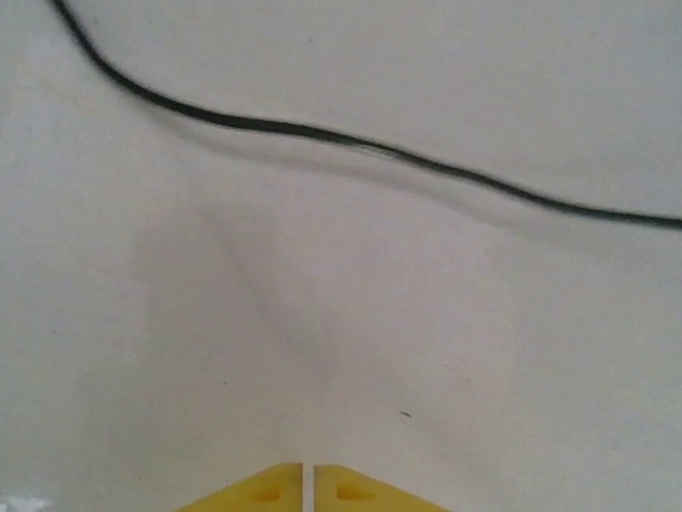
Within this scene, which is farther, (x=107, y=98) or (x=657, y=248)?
(x=657, y=248)

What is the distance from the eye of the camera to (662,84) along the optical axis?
14.2cm

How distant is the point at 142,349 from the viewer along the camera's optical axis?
0.368 feet

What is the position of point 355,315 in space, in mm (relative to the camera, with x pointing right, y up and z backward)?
(3, -13, -123)

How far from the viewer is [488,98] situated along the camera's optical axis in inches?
5.14

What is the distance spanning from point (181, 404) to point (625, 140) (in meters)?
0.12

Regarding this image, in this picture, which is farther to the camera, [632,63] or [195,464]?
[632,63]

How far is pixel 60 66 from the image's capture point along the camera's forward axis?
109 mm

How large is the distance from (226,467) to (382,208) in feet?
0.21

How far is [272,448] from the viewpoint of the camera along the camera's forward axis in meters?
0.12

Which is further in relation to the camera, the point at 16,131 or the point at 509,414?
the point at 509,414

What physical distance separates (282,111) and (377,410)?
0.224 ft

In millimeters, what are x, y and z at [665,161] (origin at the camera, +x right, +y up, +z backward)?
(78, 23, -142)

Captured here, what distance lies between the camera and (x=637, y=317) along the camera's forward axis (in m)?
0.14

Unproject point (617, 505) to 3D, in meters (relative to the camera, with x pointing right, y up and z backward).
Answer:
(0.068, -0.062, -0.139)

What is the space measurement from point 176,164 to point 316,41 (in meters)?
0.04

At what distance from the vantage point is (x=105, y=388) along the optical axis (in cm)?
11.0

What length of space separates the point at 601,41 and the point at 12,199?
0.445 feet

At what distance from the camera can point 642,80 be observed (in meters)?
0.14

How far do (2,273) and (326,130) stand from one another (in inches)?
2.85

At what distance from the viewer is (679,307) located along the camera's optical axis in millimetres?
143
